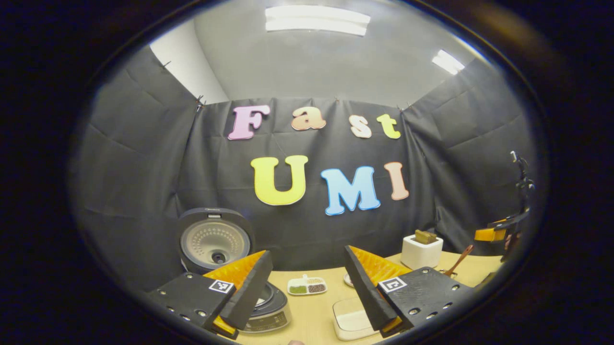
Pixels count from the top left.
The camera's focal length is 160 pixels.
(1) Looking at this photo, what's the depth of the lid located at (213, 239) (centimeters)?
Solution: The depth is 32.7 cm.
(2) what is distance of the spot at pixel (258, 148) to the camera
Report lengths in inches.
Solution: I'd estimate 38.8 in.
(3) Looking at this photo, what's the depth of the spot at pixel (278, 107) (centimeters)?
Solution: About 117.6 cm from the camera.
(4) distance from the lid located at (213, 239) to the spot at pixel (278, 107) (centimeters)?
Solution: They're about 121.2 cm apart.
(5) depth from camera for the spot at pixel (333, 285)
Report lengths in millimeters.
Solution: It's roughly 504 mm from the lens.
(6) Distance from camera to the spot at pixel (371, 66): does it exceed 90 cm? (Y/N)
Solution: Y
